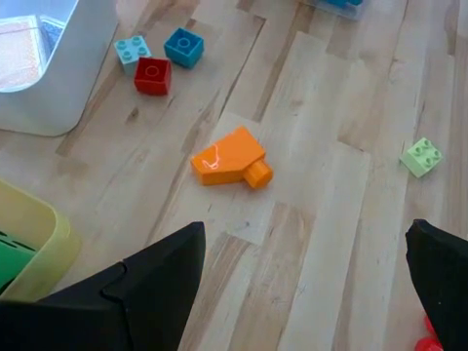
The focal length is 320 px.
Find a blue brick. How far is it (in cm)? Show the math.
Location: (184, 47)
Opposite edges: (168, 39), (201, 56)
Span in the image = √((201 − 168)² + (56 − 39)²) = 37 px
Physical span ≈ 3.9 cm
Distance = focal length × physical span / span in the image = 320 × 3.9 / 37 = 33.7 cm
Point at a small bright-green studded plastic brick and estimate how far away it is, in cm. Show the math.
Location: (422, 156)
Opposite edges: (409, 169), (433, 145)
Span in the image = √((433 − 409)² + (169 − 145)²) = 34 px
Physical span ≈ 3.8 cm
Distance = focal length × physical span / span in the image = 320 × 3.8 / 34 = 35.8 cm
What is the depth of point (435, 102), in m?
0.41
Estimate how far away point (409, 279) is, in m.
0.31
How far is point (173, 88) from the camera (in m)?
0.35
